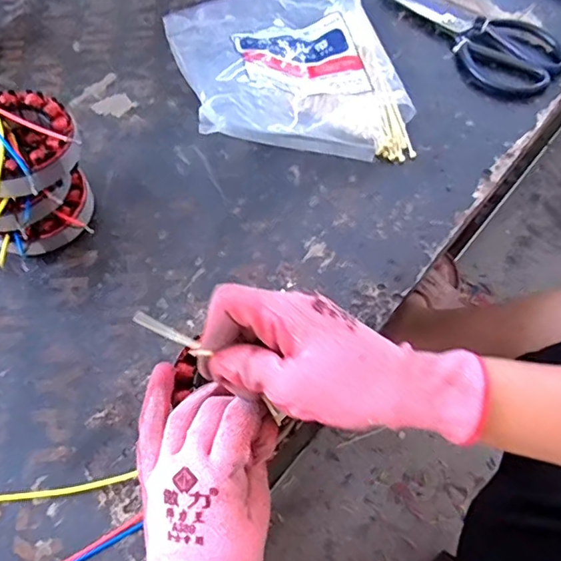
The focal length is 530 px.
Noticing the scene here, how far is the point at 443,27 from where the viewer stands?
55.1 centimetres

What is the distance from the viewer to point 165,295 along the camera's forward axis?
0.41 metres

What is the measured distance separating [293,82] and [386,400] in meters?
0.32

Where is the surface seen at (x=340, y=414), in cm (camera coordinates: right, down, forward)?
(3.0, 6.8, 27.2)

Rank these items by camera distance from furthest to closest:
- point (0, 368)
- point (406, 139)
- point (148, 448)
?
point (406, 139), point (0, 368), point (148, 448)

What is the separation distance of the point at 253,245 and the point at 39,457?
22.0 centimetres

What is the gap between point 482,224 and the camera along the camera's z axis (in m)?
0.94

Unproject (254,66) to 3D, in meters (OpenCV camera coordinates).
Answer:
(-0.023, -0.189, 0.466)

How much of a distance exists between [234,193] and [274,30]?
0.652 feet

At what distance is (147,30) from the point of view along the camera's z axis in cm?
55.9

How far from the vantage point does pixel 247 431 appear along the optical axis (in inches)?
11.64

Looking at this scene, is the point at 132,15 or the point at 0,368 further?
the point at 132,15

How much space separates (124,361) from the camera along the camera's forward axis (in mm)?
382

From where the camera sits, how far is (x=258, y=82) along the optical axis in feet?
1.48

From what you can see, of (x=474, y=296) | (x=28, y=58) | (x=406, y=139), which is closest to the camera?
(x=406, y=139)

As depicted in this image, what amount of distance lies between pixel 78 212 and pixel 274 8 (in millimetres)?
313

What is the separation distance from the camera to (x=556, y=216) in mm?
1121

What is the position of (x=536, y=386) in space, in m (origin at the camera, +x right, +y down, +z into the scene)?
(0.131, 0.054, 0.280)

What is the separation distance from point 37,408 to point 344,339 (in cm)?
23.1

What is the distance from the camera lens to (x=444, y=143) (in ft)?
1.59

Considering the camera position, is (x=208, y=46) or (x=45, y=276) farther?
(x=208, y=46)

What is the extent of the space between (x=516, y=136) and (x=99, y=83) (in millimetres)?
400

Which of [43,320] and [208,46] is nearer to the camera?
[43,320]
